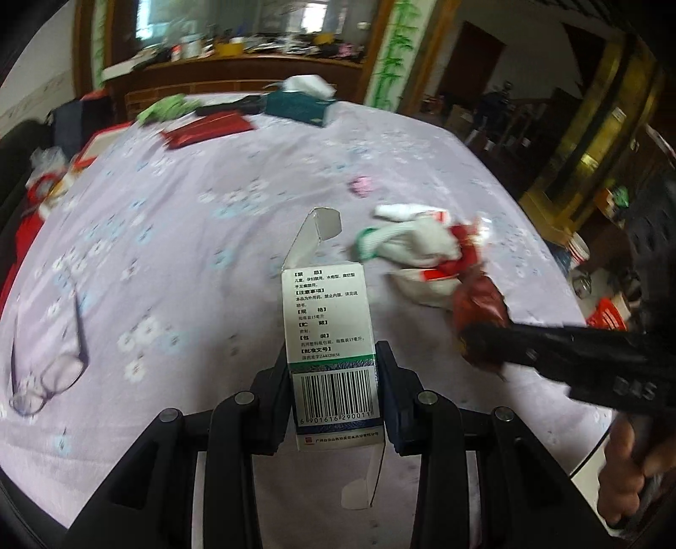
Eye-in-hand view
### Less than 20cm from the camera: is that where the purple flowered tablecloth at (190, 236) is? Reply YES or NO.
NO.

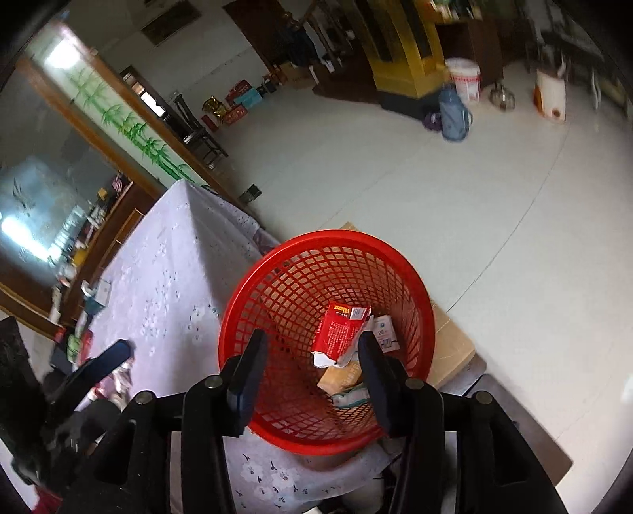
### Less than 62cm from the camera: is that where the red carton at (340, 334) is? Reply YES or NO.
YES.

